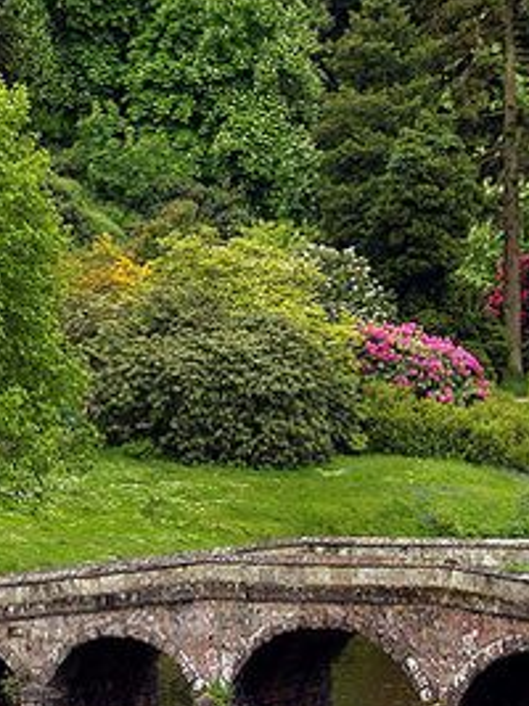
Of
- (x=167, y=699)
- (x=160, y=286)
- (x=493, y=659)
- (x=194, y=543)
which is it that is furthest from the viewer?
(x=160, y=286)

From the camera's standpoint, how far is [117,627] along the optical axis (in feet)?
144

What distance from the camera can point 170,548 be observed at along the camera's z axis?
5695 centimetres

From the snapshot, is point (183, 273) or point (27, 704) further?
point (183, 273)

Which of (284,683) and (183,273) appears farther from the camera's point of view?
(183,273)

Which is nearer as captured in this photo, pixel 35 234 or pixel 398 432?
pixel 35 234

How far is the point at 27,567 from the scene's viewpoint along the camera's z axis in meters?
52.8

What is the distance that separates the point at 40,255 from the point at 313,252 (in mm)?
28232

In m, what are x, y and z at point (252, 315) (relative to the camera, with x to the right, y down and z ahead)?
(-0.34, -1.05, 68.06)

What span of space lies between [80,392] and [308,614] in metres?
9.11

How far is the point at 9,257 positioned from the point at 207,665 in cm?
941

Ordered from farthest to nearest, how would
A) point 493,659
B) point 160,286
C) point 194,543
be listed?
point 160,286 → point 194,543 → point 493,659

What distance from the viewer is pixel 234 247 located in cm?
7370

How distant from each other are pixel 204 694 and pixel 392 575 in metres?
4.33

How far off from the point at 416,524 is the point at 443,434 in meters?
7.47

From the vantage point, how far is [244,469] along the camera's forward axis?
215ft

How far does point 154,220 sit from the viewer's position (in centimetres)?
7795

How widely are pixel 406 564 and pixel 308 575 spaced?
190cm

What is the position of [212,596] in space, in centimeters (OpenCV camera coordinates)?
(-93, 440, 4346)

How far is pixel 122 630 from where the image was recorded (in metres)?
43.9

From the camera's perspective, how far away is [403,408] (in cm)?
7093

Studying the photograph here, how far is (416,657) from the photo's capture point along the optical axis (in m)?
41.6

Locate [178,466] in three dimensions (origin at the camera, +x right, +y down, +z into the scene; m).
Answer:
(-2.33, 3.08, 64.98)
